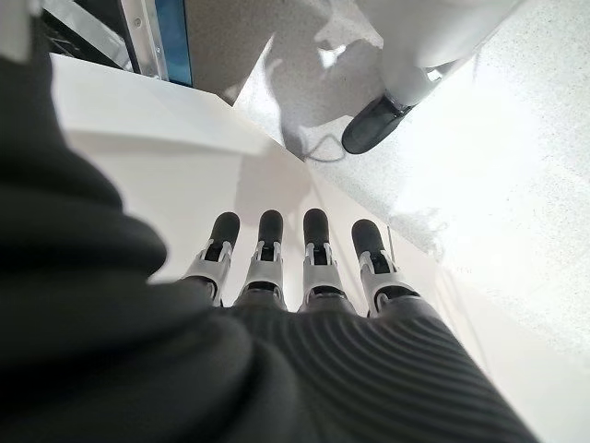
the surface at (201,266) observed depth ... 4in
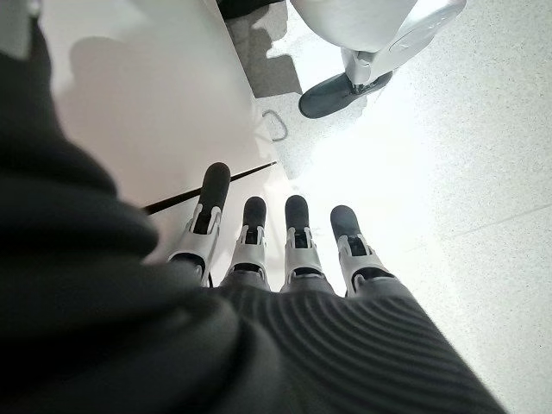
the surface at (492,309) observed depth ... 22in
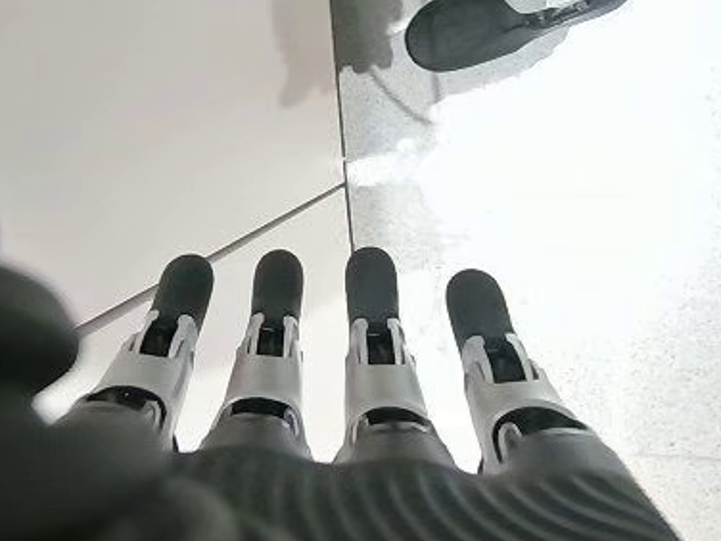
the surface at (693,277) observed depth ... 22in
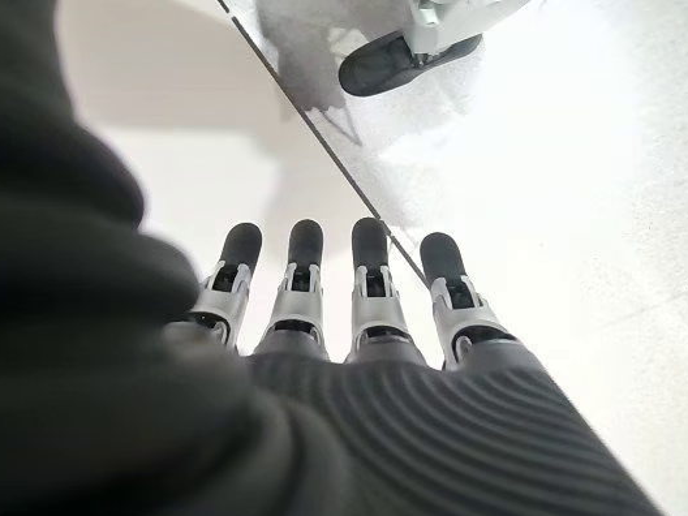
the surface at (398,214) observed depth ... 24in
